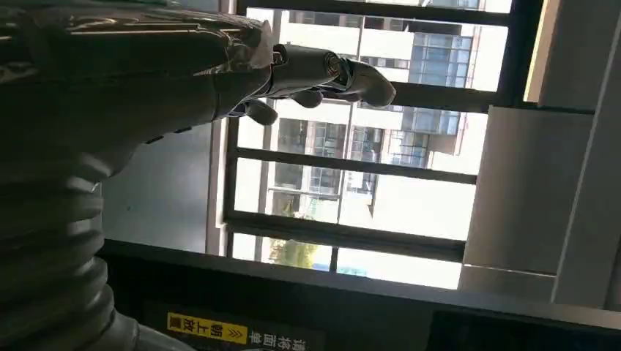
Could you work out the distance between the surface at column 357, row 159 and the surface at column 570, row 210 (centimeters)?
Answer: It comes to 117.2 cm.
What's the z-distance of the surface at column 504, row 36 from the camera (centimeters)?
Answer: Roughly 178.9 cm from the viewpoint.
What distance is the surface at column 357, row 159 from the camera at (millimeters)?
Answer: Somewhere near 2015 mm.
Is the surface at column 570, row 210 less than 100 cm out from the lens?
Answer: no
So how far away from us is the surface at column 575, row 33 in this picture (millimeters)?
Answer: Close to 1609 mm.
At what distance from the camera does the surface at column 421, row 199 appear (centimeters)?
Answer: Looks like 196.4 cm.
